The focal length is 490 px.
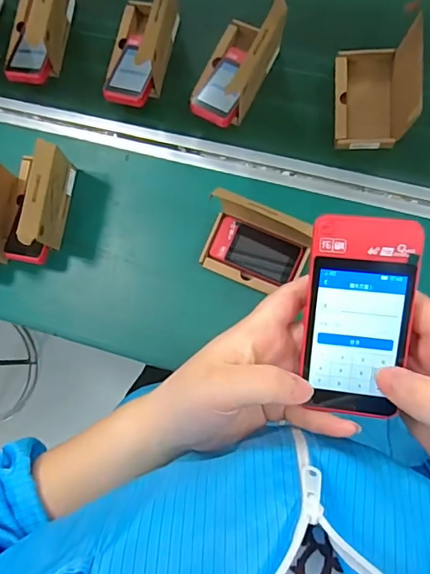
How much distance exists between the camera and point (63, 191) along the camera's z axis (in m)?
0.719

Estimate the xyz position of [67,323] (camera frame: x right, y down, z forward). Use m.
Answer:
(-0.223, 0.055, 0.738)

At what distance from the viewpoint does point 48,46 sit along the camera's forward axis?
2.407 ft

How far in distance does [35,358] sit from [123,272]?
0.913 meters

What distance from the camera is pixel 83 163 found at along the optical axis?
2.482 feet

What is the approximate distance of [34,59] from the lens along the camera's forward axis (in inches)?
28.92

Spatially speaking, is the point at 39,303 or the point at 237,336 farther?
the point at 39,303

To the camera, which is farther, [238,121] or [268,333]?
[238,121]

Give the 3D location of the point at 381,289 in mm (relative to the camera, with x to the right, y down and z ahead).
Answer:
(98, 2, 285)

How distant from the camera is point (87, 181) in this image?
2.478 ft

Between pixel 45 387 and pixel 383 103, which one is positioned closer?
pixel 383 103

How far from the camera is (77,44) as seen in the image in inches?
31.68

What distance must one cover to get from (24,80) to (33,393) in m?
1.044

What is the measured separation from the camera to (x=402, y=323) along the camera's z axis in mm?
286

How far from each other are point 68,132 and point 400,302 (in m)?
0.657

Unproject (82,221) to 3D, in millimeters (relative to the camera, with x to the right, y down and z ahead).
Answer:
(-205, -101, 753)

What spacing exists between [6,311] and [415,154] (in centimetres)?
65.4

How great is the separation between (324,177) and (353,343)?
1.516ft

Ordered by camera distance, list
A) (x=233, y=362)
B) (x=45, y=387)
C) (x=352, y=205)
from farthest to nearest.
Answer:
(x=45, y=387) → (x=352, y=205) → (x=233, y=362)

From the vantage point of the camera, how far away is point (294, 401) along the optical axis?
10.96 inches

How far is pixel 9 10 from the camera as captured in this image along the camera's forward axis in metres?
0.831

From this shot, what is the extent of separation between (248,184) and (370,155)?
0.585 ft

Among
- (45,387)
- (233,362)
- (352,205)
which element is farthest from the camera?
(45,387)
